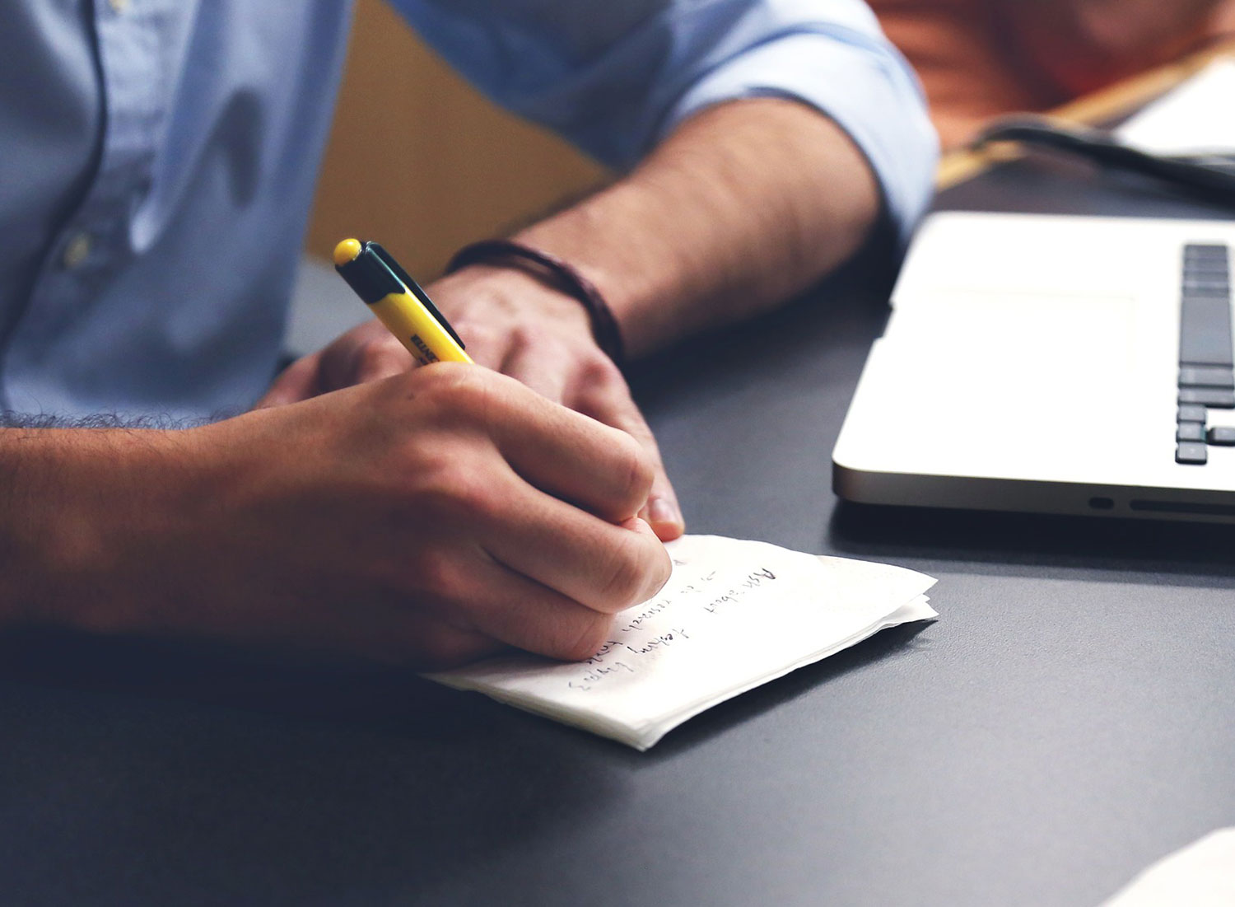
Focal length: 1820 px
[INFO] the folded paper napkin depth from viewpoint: 511mm
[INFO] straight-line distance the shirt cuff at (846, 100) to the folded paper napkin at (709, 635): 409mm
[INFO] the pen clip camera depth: 520mm
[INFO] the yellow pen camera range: 517mm
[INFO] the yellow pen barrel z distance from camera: 524mm
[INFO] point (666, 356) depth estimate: 747mm
